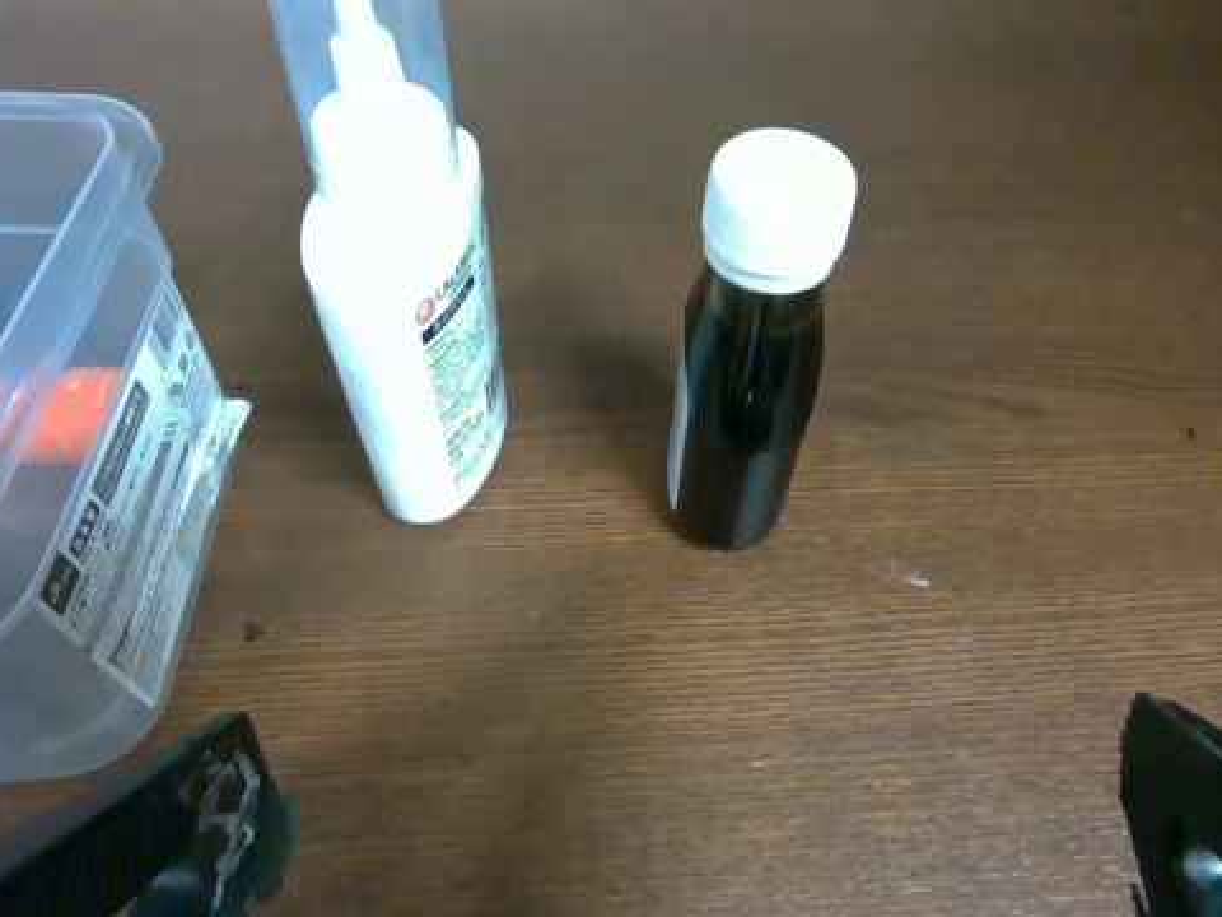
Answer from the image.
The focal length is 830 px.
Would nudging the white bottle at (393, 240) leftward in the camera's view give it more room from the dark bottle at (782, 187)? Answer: Yes.
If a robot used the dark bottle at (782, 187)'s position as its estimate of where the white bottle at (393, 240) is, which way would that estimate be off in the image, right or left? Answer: Right.
